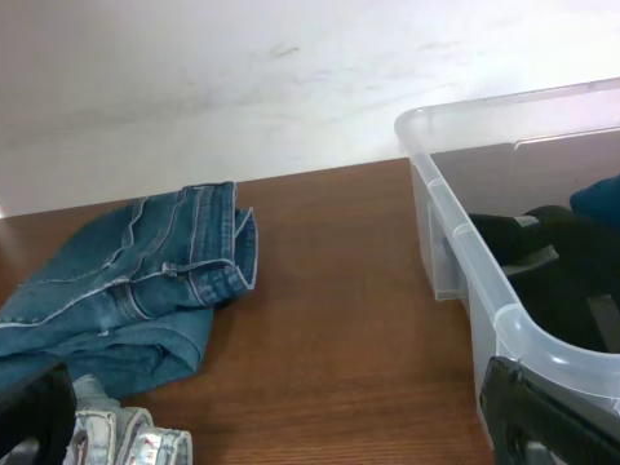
What forward distance along the approach axis separates the fingertips from the container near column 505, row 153? (Unit: meters) Digits only.
Answer: 0.273
The container, relative to the gripper: left side or right side?
Answer: right
